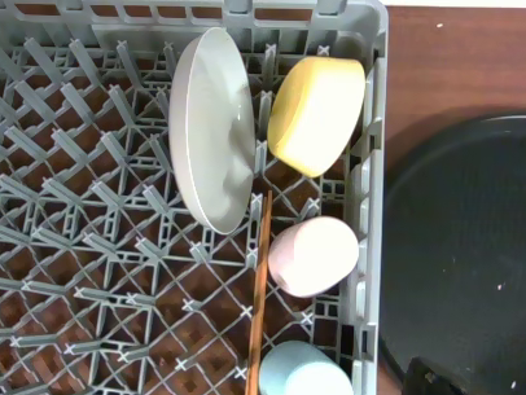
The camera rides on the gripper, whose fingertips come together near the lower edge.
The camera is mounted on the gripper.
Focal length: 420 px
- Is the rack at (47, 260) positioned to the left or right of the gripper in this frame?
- left
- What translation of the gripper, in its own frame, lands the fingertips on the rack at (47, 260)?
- 0.179 m left / 0.170 m down / 0.352 m forward
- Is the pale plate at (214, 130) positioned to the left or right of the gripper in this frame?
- right
